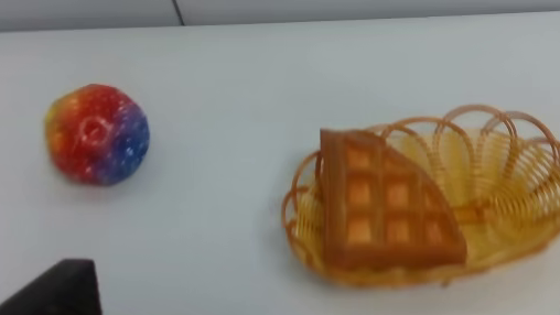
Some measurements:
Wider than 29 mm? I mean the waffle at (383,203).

Yes.

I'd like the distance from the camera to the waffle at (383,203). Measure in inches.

15

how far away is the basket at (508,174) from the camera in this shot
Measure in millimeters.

436

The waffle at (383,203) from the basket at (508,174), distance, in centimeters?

10

